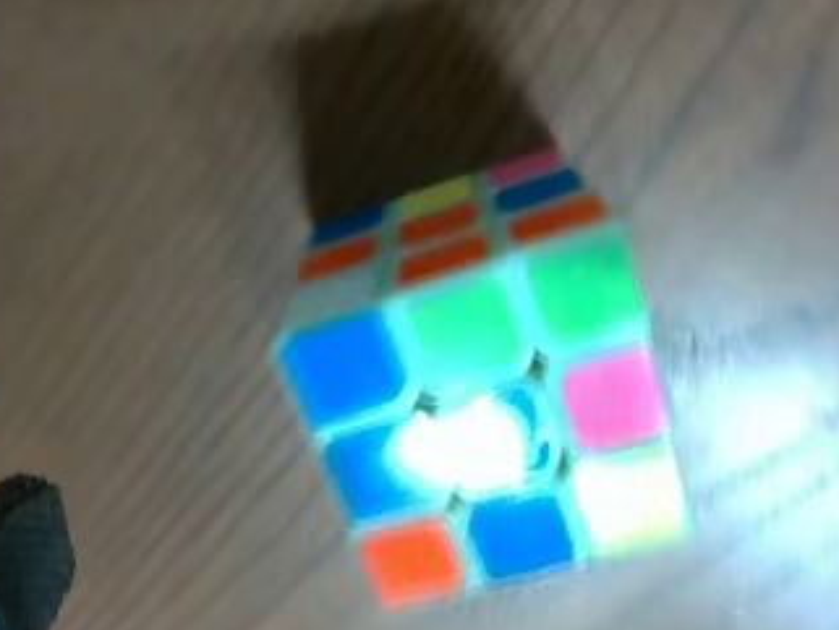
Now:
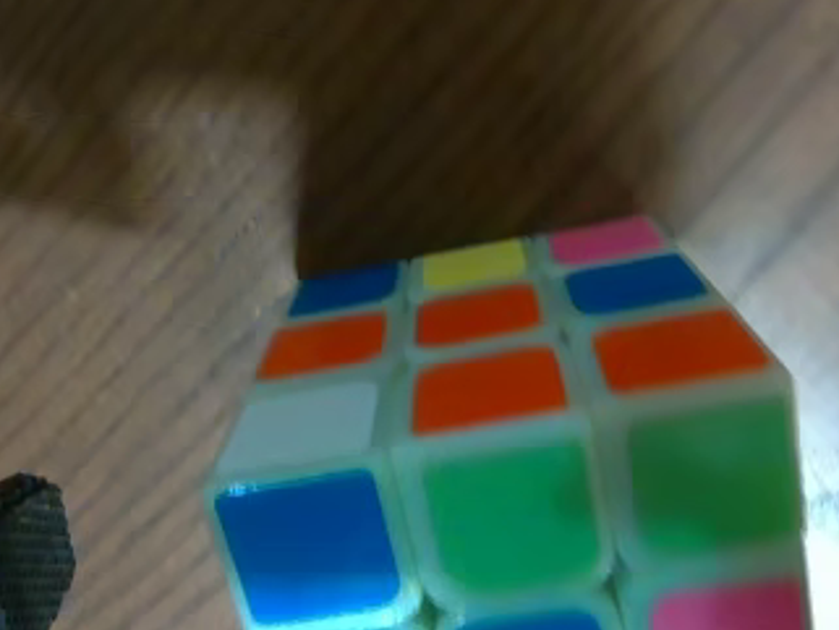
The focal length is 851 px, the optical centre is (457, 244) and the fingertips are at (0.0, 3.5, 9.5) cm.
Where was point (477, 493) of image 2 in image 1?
[443, 321]
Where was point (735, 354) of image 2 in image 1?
[591, 214]
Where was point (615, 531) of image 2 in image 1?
[532, 335]
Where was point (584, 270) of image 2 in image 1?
[509, 187]
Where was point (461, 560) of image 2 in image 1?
[440, 366]
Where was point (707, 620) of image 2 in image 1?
[597, 384]
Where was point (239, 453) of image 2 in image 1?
[294, 323]
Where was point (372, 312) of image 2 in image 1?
[369, 234]
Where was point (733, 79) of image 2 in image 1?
[603, 40]
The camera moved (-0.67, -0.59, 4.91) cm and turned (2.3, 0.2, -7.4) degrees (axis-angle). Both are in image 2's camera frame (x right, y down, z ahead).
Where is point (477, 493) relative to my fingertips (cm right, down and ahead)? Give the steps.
Match in image 1: (443, 321)
Lens distortion: small
With the camera's turn undone = (443, 321) rotated by (-2.3, -0.2, 7.4) degrees = (428, 353)
Disparity in y = 353 − 493 = -140 px
Pixels from centre = 353 − 244 = 109 px
Depth = (focal length × move down − pixels from centre × move ahead) ÷ disparity = (851 × (-0.59) − 109 × 4.91) ÷ (-140) = (-502.09 − 535.19) ÷ (-140) = -1037.28 ÷ (-140) = 7.4 cm
Right of the camera = (x − centre x) × depth ÷ focal length = (477 − 457) × 7.4 ÷ 851 = 0.2 cm
Down from the camera = (y − centre y) × depth ÷ focal length = (493 − 244) × 7.4 ÷ 851 = 2.2 cm
Offset = (right, down, depth) − fingertips = (0.2, 2.2, 7.4) − (0.0, 3.5, 9.5) = (0.2, -1.3, -2.1) cm
Between the fingers? no
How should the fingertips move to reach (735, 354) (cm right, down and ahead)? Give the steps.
Match in image 1: (591, 214)
Lens distortion: small
With the camera's turn undone = (591, 214) rotated by (-2.3, -0.2, 7.4) degrees = (588, 265)
Disparity in x = 588 − 735 = -147 px
Pixels from centre = 588 − 457 = 131 px
Depth = (focal length × move right − pixels from centre × move ahead) ÷ disparity = (851 × (-0.67) − 131 × 4.91) ÷ (-147) = (-570.17 − 643.21) ÷ (-147) = -1213.38 ÷ (-147) = 8.3 cm
Right of the camera = (x − centre x) × depth ÷ focal length = (735 − 457) × 8.3 ÷ 851 = 2.7 cm
Down from the camera = (y − centre y) × depth ÷ focal length = (354 − 244) × 8.3 ÷ 851 = 1.1 cm
Offset = (right, down, depth) − fingertips = (2.7, 1.1, 8.3) − (0.0, 3.5, 9.5) = (2.7, -2.4, -1.2) cm
Between the fingers? no
